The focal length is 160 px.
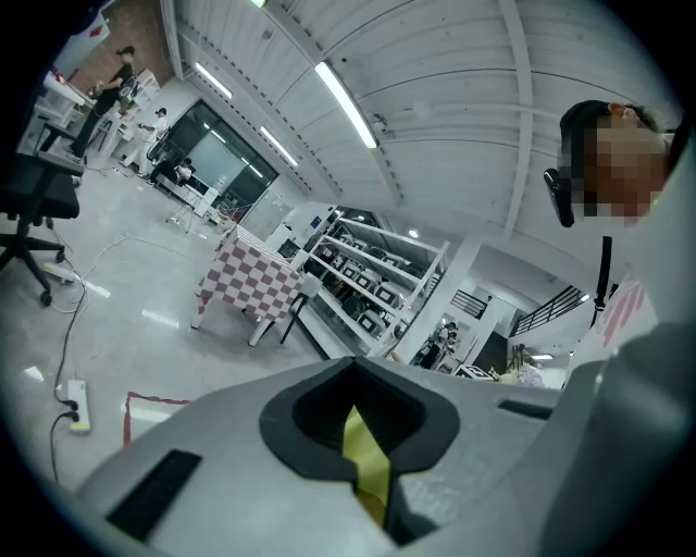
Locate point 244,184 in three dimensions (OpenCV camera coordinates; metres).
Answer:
(-3.142, -2.779, 4.063)

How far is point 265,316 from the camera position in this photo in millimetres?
1267

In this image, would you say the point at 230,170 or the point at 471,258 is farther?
the point at 230,170

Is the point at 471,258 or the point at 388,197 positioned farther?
the point at 388,197

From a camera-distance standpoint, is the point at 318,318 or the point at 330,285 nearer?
the point at 318,318

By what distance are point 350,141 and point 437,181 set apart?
1670mm

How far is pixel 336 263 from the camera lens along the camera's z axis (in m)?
3.198

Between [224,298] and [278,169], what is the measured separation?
16.312 ft

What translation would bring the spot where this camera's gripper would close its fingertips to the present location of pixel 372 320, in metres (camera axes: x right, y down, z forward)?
(0.291, 0.504, 1.938)

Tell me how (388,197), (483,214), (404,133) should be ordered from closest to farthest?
(404,133) → (483,214) → (388,197)

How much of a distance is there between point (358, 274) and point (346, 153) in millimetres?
2476

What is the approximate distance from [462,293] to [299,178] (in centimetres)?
793.2

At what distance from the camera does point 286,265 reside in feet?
4.378

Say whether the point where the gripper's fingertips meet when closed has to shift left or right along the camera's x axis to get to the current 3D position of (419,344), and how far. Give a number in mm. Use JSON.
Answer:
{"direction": "right", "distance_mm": 905}

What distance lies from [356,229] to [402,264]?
3.908ft

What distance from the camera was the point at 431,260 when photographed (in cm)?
205.1

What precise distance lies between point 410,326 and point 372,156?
2599 mm

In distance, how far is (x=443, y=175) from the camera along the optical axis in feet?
6.450

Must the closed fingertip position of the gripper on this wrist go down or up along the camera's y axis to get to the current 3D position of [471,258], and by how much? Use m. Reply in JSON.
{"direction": "up", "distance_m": 0.323}

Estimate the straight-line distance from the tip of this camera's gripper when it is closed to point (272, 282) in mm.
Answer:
1252

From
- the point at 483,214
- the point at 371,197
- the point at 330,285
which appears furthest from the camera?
the point at 330,285

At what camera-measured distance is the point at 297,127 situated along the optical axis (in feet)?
9.058

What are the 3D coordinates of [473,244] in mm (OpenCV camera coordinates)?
(1853, -487, 2085)

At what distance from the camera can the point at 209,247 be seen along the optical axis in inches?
105.47

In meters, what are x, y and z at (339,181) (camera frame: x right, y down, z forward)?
(-0.243, -2.542, 3.997)

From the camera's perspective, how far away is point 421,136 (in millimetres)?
1612

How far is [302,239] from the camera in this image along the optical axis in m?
5.162
